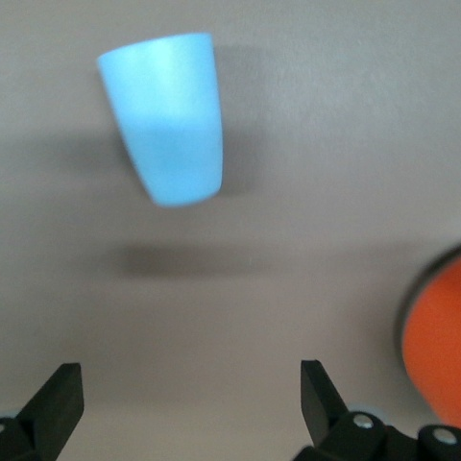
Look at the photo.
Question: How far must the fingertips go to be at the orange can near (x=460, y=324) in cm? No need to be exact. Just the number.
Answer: 21

